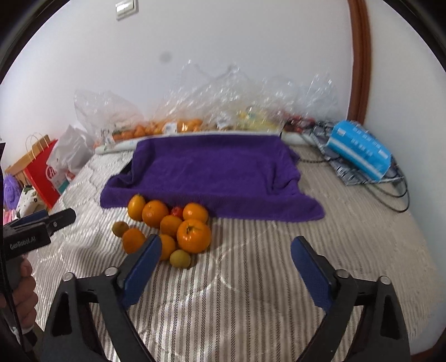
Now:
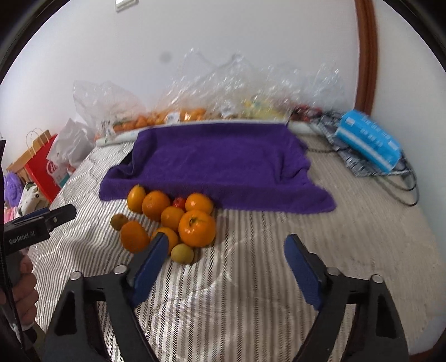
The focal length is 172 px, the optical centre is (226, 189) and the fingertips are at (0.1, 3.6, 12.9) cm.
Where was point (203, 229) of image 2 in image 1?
[200, 237]
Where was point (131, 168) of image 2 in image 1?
[131, 177]
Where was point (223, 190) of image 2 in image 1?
[218, 201]
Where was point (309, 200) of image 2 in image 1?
[299, 209]
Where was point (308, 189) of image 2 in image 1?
[298, 198]
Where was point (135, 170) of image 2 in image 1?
[134, 180]
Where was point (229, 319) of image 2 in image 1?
[223, 319]
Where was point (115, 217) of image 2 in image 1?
[116, 224]
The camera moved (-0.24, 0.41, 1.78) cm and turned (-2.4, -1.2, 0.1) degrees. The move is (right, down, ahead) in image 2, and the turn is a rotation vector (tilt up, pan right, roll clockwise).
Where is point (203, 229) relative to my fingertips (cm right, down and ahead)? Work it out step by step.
In image 1: (200, 237)
Lens distortion: small
With the camera's turn undone = (200, 237) rotated by (2.4, 1.2, -0.1) degrees = (204, 229)
Shift in x = 204 − 203 = 1 px, too small to triangulate
Depth ≈ 18.0 cm
Right of the camera = (x − centre x) × depth ÷ focal length = (203 − 226) × 18.0 ÷ 172 = -2.4 cm
Down from the camera = (y − centre y) × depth ÷ focal length = (229 − 189) × 18.0 ÷ 172 = 4.2 cm
Offset = (right, down, depth) − fingertips = (-2.4, 4.2, 18.0) − (0.1, 3.6, 12.9) = (-2.5, 0.6, 5.1) cm
Would closing now pinch that exact spot? no
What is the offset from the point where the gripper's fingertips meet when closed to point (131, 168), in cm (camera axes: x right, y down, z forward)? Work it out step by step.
In image 1: (131, 177)
Lens distortion: too large to triangulate
Depth ≈ 29.7 cm
Right of the camera ≈ -18.4 cm
Down from the camera ≈ -4.1 cm
Offset = (right, down, depth) − fingertips = (-18.4, -4.1, 29.7) − (0.1, 3.6, 12.9) = (-18.5, -7.7, 16.8) cm
Would closing now pinch that exact spot? no
